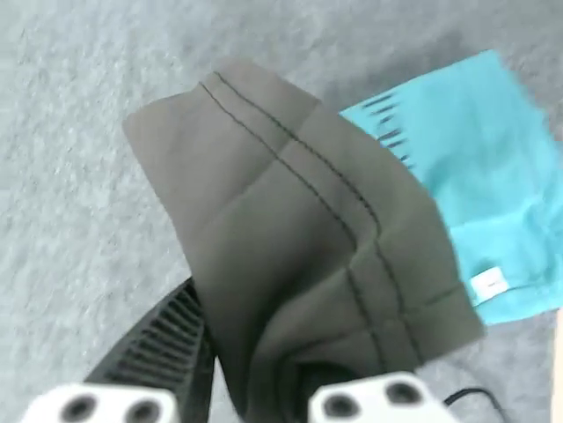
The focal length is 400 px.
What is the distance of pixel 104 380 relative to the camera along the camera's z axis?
0.258ft

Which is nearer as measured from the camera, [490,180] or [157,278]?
[490,180]

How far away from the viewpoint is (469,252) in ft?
0.744

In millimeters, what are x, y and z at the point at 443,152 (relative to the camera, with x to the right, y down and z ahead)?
(94, -30, 224)

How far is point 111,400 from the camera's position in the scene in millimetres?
72

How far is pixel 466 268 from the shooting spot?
8.97 inches

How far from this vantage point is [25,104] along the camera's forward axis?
0.326 m

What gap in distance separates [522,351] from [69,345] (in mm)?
316

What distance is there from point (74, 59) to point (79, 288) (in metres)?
0.179

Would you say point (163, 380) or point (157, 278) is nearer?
point (163, 380)

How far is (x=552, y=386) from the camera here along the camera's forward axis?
0.751 feet

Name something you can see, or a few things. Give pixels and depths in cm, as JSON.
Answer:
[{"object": "teal shirt", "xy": [475, 194], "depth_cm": 22.0}]

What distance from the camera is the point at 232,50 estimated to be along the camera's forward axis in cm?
28.3

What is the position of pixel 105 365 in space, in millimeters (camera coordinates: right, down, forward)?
(-35, 33, 83)

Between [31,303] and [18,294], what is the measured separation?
0.046 ft

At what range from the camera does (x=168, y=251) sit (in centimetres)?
29.5

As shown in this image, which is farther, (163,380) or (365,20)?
(365,20)

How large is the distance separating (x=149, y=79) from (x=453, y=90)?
209 millimetres
